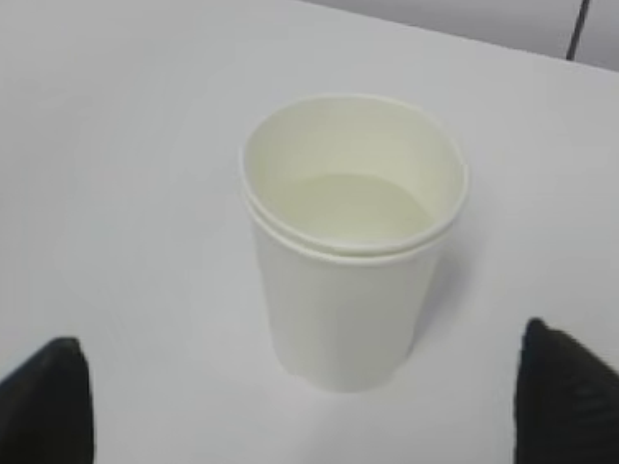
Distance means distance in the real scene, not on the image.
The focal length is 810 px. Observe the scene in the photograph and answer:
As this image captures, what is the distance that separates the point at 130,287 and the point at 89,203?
5.7 cm

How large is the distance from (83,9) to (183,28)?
0.065 metres

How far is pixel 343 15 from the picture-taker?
489 millimetres

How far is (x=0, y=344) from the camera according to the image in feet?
1.041

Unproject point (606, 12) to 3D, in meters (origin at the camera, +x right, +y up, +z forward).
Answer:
(0.167, 0.124, 0.454)

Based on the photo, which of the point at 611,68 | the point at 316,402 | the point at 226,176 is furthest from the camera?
the point at 611,68

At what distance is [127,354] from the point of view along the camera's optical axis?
1.031ft

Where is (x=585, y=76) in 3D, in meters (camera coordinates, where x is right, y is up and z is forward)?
(0.153, 0.087, 0.449)

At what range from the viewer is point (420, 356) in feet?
1.036

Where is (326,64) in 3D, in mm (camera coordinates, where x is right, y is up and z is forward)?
(10, 94, 452)

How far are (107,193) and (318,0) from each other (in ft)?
0.697

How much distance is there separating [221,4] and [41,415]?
1.404ft

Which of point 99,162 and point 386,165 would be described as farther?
point 99,162

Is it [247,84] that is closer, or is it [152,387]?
[152,387]

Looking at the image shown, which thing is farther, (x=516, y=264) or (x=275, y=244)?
(x=516, y=264)

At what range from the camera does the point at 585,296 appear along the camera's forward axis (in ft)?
1.106

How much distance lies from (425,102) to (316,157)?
157mm

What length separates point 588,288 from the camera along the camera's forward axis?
0.341 m

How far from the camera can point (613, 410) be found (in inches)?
3.61

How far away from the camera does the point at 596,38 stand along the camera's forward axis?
1.528ft

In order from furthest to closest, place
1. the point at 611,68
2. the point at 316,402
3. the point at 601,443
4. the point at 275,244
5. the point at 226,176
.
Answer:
the point at 611,68 > the point at 226,176 > the point at 316,402 > the point at 275,244 > the point at 601,443

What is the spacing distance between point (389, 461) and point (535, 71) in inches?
10.15

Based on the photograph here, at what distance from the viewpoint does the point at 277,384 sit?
0.306 meters
